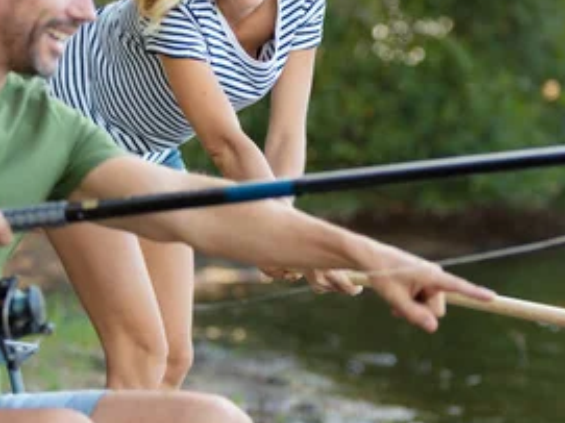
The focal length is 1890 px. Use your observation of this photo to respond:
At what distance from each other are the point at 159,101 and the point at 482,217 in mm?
20523

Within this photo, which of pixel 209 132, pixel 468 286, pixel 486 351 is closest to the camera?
pixel 468 286

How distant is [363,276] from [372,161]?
1988 cm

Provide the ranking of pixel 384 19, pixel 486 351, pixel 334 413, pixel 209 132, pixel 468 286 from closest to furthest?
1. pixel 468 286
2. pixel 209 132
3. pixel 334 413
4. pixel 486 351
5. pixel 384 19

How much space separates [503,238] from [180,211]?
21.4 m

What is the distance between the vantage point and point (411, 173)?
10.2ft

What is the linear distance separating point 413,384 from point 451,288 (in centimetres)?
779

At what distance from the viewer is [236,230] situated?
3.48 m

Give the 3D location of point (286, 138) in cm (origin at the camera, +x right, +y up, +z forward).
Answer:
(1, 19, 481)

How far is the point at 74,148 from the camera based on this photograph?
342 cm

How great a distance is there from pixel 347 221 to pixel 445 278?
21688 mm

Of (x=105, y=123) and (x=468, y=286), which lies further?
(x=105, y=123)

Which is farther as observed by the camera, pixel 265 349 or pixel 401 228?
pixel 401 228

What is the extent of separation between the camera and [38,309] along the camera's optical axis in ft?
10.3

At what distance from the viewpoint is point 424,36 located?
80.8 ft

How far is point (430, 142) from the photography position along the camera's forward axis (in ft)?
78.5

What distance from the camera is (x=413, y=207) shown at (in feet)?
82.0

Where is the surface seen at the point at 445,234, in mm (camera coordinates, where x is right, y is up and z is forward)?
(2159, -304, 25084)

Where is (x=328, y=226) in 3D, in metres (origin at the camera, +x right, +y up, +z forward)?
(0.08, -0.03, 3.33)

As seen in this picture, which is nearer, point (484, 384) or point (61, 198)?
point (61, 198)

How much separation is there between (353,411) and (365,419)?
0.32 m

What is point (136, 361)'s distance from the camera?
441cm

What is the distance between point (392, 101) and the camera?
77.7 feet
